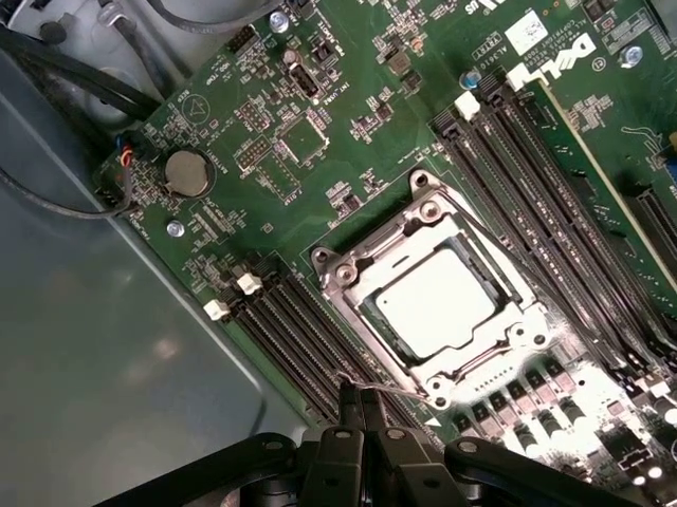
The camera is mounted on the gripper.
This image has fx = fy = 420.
Depth reading at the green motherboard near (264, 137)?
19 cm
What's the distance to the spot at (556, 399) from the camera position?
21 cm
Are the camera and the cpu near (433, 301) separated by more than 9 cm? Return a boolean.
true
Depth to the spot at (174, 390), please.
17 cm
Distance of the spot at (200, 323) from the lens?
20 cm
